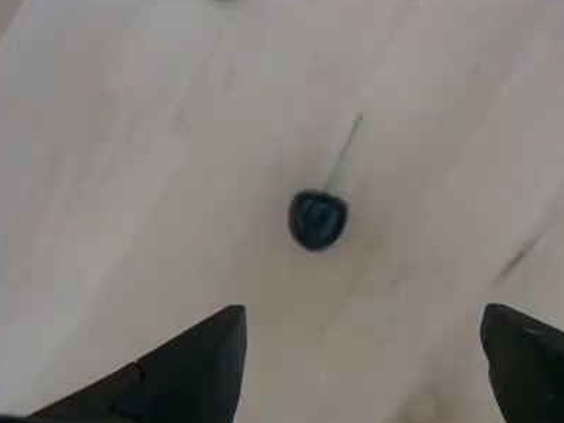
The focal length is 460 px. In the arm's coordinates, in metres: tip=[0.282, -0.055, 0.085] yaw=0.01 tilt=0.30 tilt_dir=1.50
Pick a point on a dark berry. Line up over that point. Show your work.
Dark berry: pixel (319, 219)
Going straight down, the gripper lands at: (328, 279)
Offset right in the image ≈ -0.004 m
Offset up in the image ≈ 0.026 m
Image right, in the arm's axes = (cos(yaw), sin(yaw)) = (cos(0.01), sin(0.01)) = (1.000, 0.010)
Image up, in the arm's axes = (-sin(yaw), cos(yaw)) = (-0.010, 1.000)
Move = offset right × image right + offset up × image up = -0.004 × (1.000, 0.010) + 0.026 × (-0.010, 1.000) = (-0.004, 0.026) m
New position = tip + move = (0.282, -0.055) + (-0.004, 0.026) = (0.278, -0.029) m
Distance to move = √((-0.004)² + 0.026²) = 0.026 m
Lined up before the move (within 0.02 m)? 0.026 ≥ 0.02, so no
